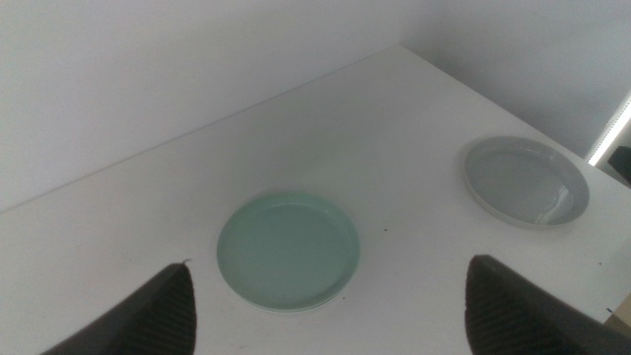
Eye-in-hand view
Of point column 290, row 113 and point column 68, row 130, the shallower in depth is point column 68, row 130.
The 3D distance between point column 105, row 260 and point column 290, row 113 comes to 37.7 cm.
The 3D distance between point column 68, row 130 and point column 485, row 159 comes to 62.2 cm.
Point column 160, row 263 is at a depth of 58.0 cm.
The straight-line distance between point column 603, row 241 and point column 160, row 263 is 60.2 cm.
Point column 603, row 241 sits 62.2 cm from the camera.
Point column 105, row 260 sits 58.1 cm from the camera.
